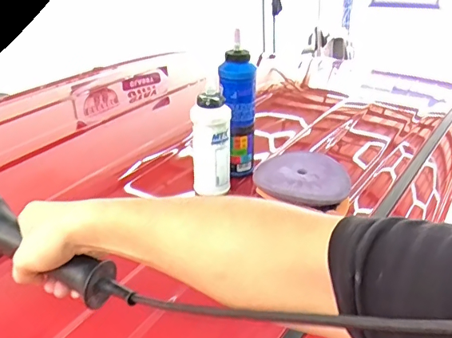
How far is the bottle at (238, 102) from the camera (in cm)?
77.3
